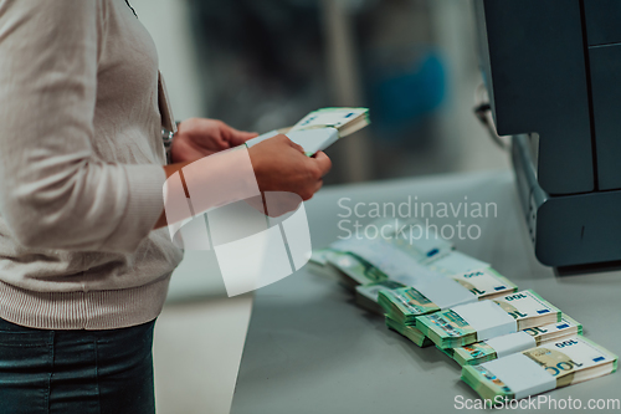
Depth comparison of the banded money bundle @ column 539, row 369 and pixel column 559, row 149: the farther is pixel column 559, row 149.
The distance between the lens and the paper currency band @ column 522, row 374 is 27.1 inches.
The estimated depth of pixel column 511, row 316 from the camera is 30.0 inches.
The estimated depth of pixel column 49, row 317 from the camera is 28.0 inches.
The estimated depth of pixel column 275, row 167 from the camera is 27.3 inches.
Going straight from the banded money bundle @ column 539, row 369 to the paper currency band @ column 522, row 374 covers 0.7 inches.
